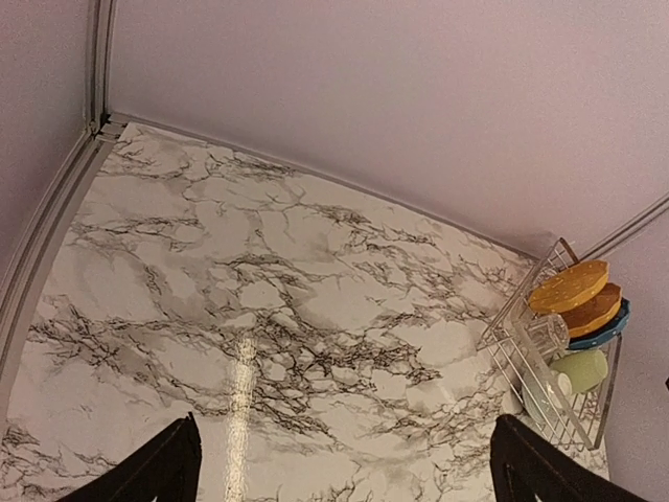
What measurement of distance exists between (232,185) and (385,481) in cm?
45.8

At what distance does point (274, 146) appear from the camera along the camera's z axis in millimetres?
567

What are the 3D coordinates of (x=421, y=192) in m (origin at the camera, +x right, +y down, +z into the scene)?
(0.156, -0.125, 0.662)

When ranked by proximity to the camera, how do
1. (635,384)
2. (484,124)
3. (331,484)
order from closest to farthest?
(331,484), (484,124), (635,384)

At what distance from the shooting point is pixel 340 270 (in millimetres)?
513

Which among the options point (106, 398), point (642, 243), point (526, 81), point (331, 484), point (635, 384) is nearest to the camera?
point (106, 398)

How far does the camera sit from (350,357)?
44.7 centimetres

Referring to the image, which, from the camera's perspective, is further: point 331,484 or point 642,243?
point 642,243

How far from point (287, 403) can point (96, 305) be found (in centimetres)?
24.5

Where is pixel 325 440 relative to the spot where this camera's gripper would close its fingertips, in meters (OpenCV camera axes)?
(-0.019, 0.159, 0.280)

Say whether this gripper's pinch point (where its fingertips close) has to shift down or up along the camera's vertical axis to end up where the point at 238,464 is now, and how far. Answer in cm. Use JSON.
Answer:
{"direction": "down", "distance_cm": 16.4}

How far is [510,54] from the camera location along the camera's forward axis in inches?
16.27

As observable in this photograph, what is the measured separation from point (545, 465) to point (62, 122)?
58.9 cm

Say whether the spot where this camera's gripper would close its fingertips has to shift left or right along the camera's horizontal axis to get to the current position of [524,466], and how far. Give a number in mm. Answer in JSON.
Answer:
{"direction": "right", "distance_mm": 46}

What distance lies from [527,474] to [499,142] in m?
0.59

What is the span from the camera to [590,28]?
351 mm

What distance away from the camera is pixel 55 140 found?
36.5 centimetres

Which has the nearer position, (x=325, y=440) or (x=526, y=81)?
(x=325, y=440)

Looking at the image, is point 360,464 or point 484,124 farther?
point 484,124

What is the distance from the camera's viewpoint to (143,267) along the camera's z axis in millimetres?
378

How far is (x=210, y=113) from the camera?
0.51m

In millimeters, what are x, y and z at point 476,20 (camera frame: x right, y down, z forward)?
(181, -317, 376)

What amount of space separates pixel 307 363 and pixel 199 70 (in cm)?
43.7

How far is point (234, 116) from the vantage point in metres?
0.52

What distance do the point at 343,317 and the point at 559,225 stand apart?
24.17 inches

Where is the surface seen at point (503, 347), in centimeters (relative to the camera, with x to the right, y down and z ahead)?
(30.1, 16.7, 59.5)

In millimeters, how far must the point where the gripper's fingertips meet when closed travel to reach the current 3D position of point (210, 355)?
315
